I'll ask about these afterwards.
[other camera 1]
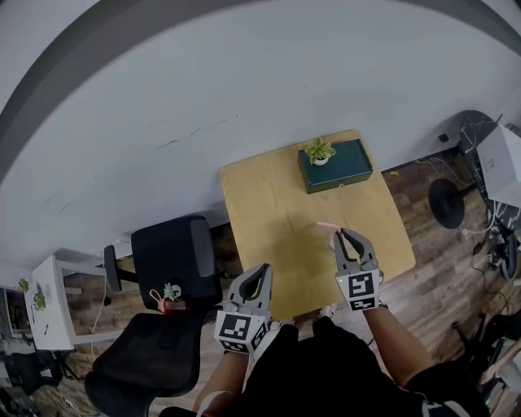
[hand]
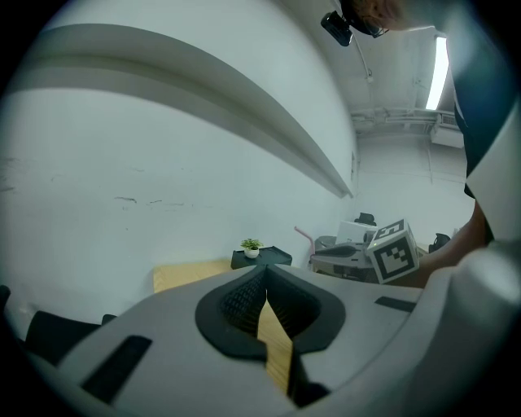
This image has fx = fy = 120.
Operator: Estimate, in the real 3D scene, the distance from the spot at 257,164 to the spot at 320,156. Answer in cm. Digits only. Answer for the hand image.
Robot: 60.9
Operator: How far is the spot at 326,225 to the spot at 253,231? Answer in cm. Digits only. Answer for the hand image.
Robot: 130.3
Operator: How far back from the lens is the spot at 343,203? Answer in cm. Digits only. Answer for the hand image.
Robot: 214.7
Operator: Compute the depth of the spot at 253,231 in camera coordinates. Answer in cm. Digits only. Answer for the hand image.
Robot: 67.3
